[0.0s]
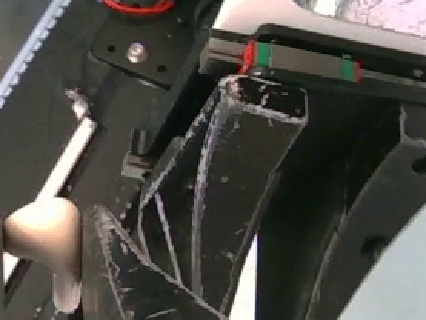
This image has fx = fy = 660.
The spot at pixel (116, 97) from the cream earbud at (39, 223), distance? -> approximately 340 mm
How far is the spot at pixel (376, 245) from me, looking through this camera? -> approximately 211 mm
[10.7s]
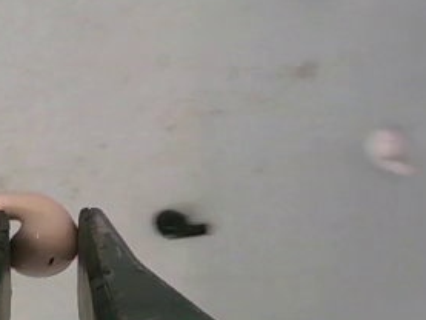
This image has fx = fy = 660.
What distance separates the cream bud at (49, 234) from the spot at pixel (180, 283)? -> approximately 224 mm
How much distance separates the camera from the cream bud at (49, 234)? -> approximately 138 mm
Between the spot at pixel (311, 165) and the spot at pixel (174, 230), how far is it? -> approximately 83 mm
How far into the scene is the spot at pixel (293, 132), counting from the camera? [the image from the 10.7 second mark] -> approximately 368 mm
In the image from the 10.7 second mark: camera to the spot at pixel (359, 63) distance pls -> approximately 377 mm
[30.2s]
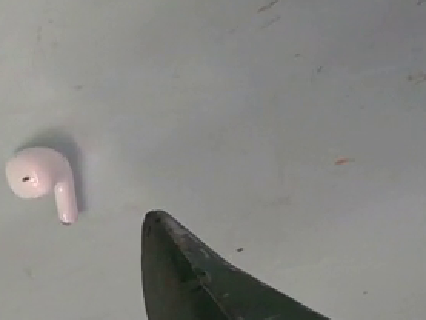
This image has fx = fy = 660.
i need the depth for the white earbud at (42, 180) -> approximately 191 mm
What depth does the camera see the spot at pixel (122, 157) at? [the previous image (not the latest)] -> approximately 337 mm
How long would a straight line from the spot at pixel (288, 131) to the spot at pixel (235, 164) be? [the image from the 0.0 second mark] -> approximately 17 mm
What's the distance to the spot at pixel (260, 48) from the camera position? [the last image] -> approximately 189 mm
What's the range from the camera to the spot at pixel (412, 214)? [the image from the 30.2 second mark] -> approximately 235 mm
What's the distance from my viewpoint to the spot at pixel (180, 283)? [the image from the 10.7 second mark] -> approximately 356 mm
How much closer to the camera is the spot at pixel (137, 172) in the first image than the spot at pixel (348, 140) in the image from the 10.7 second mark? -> 129 mm
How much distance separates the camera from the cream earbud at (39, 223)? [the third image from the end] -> approximately 138 mm
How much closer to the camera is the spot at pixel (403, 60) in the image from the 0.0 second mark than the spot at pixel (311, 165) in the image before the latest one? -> 180 mm
